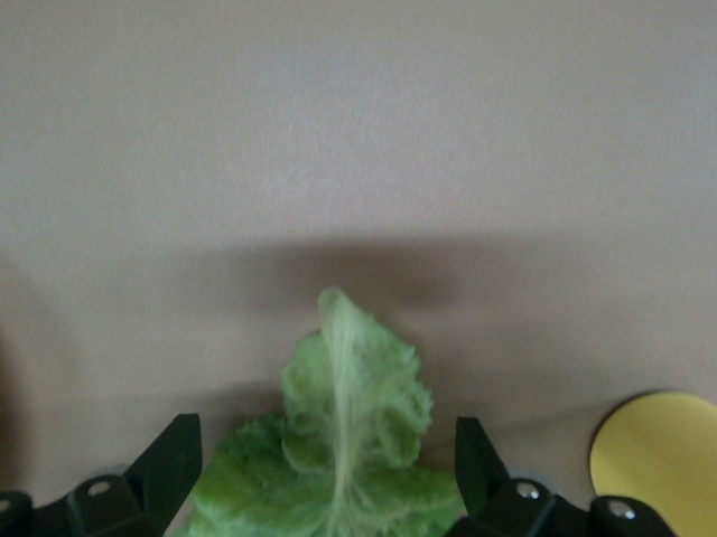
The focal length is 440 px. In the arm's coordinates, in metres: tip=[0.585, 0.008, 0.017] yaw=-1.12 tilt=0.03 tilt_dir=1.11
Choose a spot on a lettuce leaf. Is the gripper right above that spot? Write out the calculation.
Lettuce leaf: at (342, 453)
Where the gripper would land: (333, 423)
Error right in the image ≈ 0.004 m
Error up in the image ≈ -0.012 m
Image right, in the arm's axes = (cos(yaw), sin(yaw)) = (cos(-1.12), sin(-1.12)) = (0.436, -0.900)
Image up, in the arm's axes = (-sin(yaw), cos(yaw)) = (0.900, 0.436)
Move = error right · image right + error up · image up = 0.004 · (0.436, -0.900) + (-0.012) · (0.900, 0.436) = (-0.009, -0.009) m
Target = tip + move = (0.585, 0.008) + (-0.009, -0.009) = (0.576, -0.001) m
Distance to move = √((-0.009)² + (-0.009)²) = 0.013 m
Lined up (within 0.02 m)? 0.013 < 0.02, so yes
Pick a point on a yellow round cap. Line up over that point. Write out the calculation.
Yellow round cap: at (655, 449)
Where the gripper would land: (333, 423)
Error right in the image ≈ 0.121 m
Error up in the image ≈ -0.007 m
Image right, in the arm's axes = (cos(yaw), sin(yaw)) = (cos(-1.12), sin(-1.12)) = (0.436, -0.900)
Image up, in the arm's axes = (-sin(yaw), cos(yaw)) = (0.900, 0.436)
Move = error right · image right + error up · image up = 0.121 · (0.436, -0.900) + (-0.007) · (0.900, 0.436) = (0.046, -0.112) m
Target = tip + move = (0.585, 0.008) + (0.046, -0.112) = (0.631, -0.104) m
Distance to move = √(0.046² + (-0.112)²) = 0.121 m
Lined up already (within 0.02 m)? 0.121 ≥ 0.02, so no
